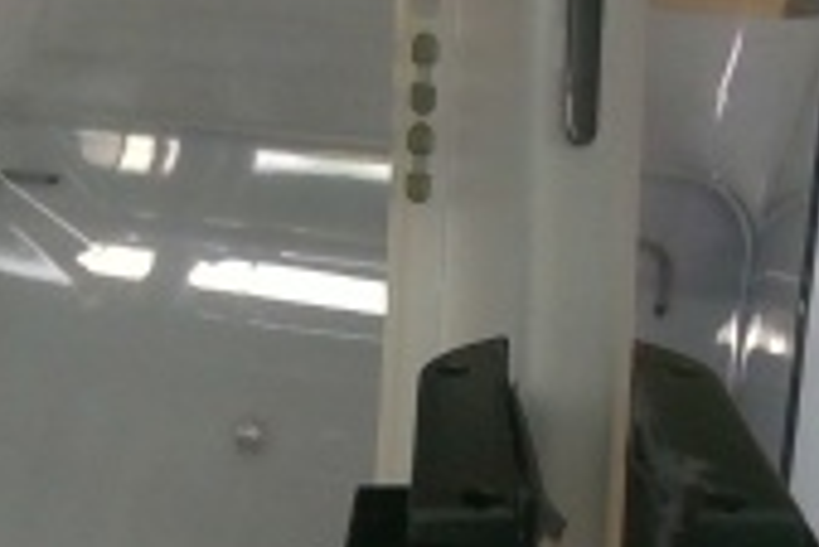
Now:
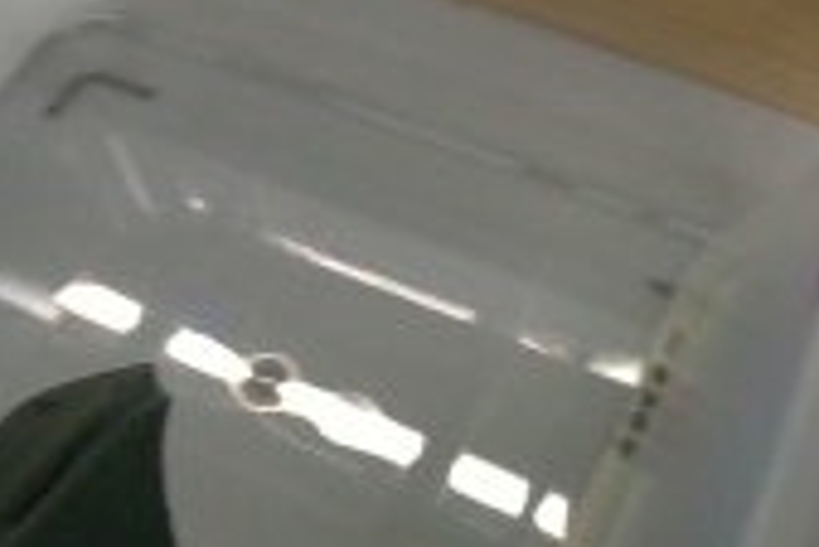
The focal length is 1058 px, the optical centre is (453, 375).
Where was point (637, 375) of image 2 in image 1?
hidden
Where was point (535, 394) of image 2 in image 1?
hidden
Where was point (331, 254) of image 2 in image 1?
[272, 296]
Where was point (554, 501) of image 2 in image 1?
hidden
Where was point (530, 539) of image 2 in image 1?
hidden
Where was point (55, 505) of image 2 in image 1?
on the gripper
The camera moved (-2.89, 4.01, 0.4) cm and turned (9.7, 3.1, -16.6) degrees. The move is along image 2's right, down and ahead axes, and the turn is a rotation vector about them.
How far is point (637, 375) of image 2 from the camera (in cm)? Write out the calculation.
In image 1: hidden, so can't triangulate
Depth ≈ 24.7 cm
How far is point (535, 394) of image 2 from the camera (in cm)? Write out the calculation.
In image 1: hidden, so can't triangulate
Depth ≈ 24.4 cm
